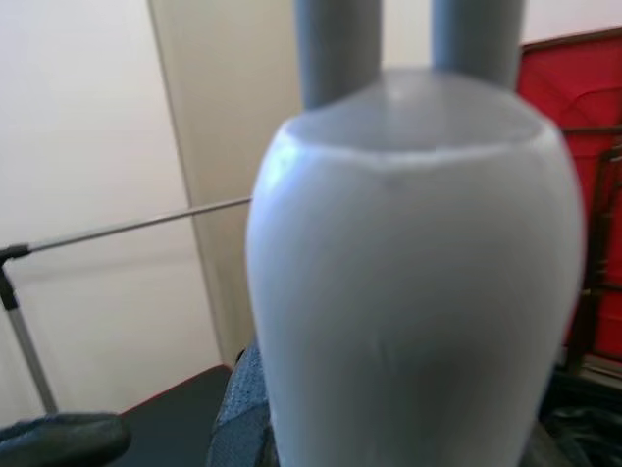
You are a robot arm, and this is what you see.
Question: What's the distance to the spot at pixel column 369, row 123 from the camera position?
Answer: 63 millimeters

Question: Give the depth of the spot at pixel column 331, row 121 relative to the camera.
Answer: 65 millimeters

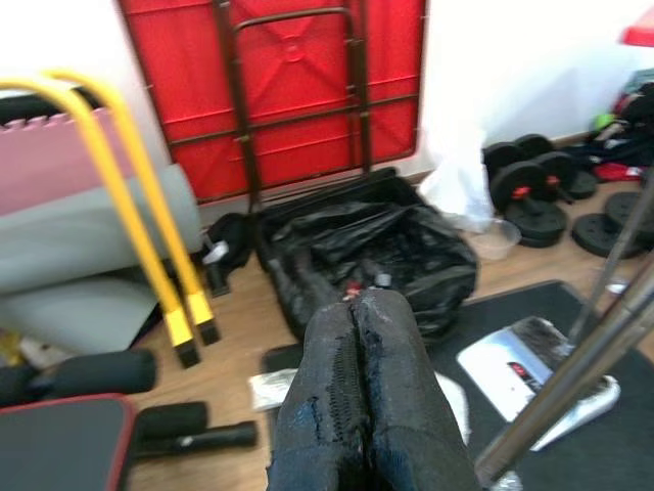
Question: What's the distance to the spot at pixel column 353, row 235 from the camera position?
Answer: 1069 millimeters

Question: Give the depth of the spot at pixel column 582, row 414 relative to the camera.
Answer: 831 millimeters

